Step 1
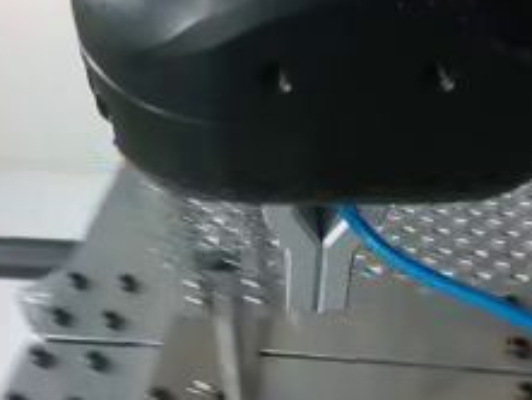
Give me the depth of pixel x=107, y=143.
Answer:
~178.9 centimeters.
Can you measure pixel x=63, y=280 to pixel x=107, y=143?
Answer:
~140.3 centimeters.
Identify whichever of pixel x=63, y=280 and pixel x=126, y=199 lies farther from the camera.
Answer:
Pixel x=126, y=199.
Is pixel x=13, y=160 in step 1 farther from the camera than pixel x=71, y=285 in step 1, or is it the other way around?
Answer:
Pixel x=13, y=160 in step 1.
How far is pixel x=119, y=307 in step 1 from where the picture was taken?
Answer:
~40.5 centimeters.
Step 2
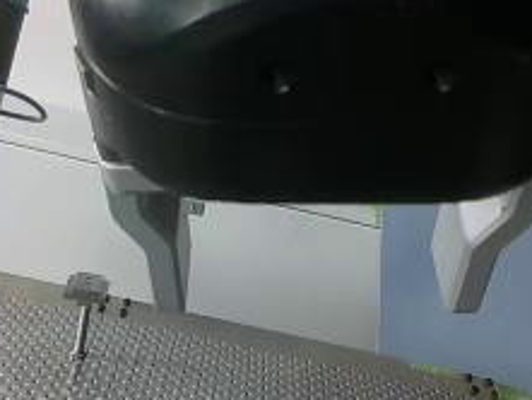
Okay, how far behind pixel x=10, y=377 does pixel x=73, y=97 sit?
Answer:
~59.2 centimeters.
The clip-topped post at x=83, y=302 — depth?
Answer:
~78.9 centimeters.
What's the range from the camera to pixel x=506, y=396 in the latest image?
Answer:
~103.0 centimeters.
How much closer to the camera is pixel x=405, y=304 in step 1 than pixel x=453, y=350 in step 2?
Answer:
85.2 centimeters.
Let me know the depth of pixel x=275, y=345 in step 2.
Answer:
~100.0 centimeters.
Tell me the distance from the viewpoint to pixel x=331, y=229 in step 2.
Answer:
~143.6 centimeters.
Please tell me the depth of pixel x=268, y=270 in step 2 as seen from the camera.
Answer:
~147.1 centimeters.
